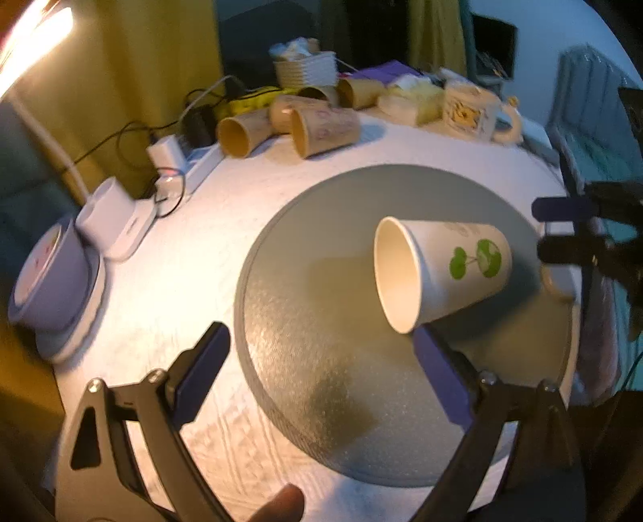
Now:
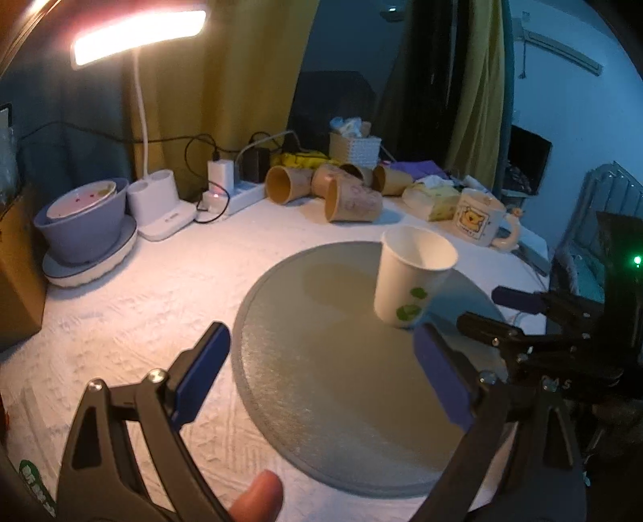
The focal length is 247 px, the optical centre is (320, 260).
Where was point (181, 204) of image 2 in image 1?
[137, 206]
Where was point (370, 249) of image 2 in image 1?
[362, 177]
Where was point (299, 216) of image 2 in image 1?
[269, 163]
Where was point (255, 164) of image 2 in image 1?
[201, 126]
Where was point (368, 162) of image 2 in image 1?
[327, 79]
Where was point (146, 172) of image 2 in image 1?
[87, 194]
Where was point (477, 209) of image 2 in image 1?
[469, 104]
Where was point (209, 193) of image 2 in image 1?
[161, 180]
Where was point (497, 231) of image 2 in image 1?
[496, 125]
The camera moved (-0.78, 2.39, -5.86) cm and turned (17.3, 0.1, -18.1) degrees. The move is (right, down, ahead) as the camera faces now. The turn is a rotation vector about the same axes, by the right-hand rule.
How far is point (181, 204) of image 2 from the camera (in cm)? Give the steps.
In image 1: (137, 206)
Lens distortion: too large to triangulate
Estimated depth: about 37.1 cm
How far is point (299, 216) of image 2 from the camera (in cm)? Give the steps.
In image 1: (269, 163)
Lens distortion: too large to triangulate
Estimated depth: about 41.5 cm
